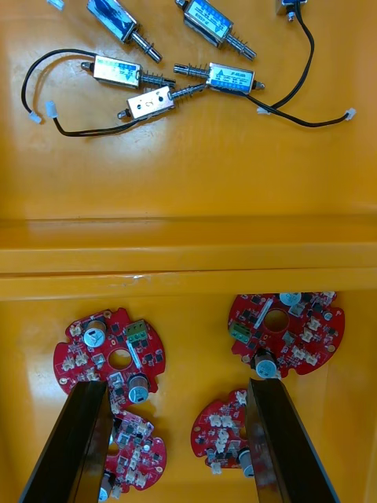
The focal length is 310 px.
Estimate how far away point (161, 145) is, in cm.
22.4
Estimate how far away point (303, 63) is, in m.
0.209
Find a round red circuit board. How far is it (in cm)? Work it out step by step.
Pixel: (217, 432)
Opposite edges: (191, 433), (240, 431)
Size in the image = sqrt((240 - 191)^2 + (433 - 431)^2) = 49 px
Real size: about 4.4 cm
Depth = focal length * real size / size in the image = 310 * 4.4 / 49 = 27.8 cm
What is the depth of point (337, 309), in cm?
24.4
